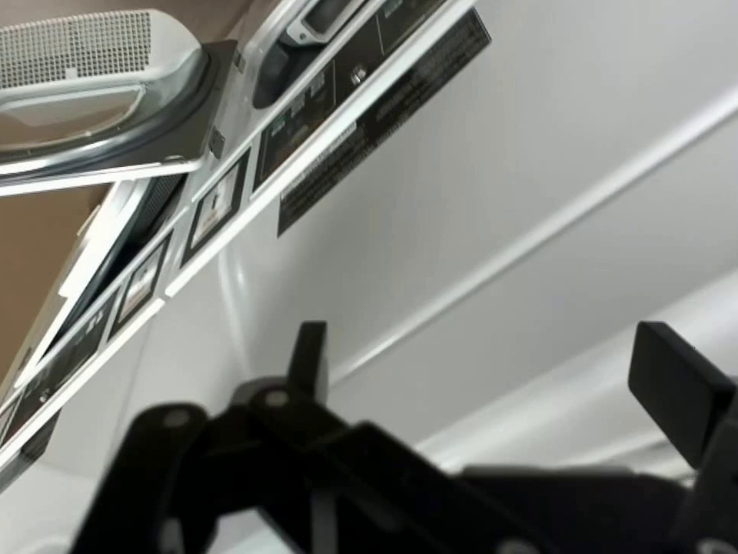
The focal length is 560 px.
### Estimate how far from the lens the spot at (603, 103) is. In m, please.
0.272 m

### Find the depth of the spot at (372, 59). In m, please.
0.545 m

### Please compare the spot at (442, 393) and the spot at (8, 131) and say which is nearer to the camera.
the spot at (442, 393)

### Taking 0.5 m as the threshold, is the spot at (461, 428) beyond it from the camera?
no

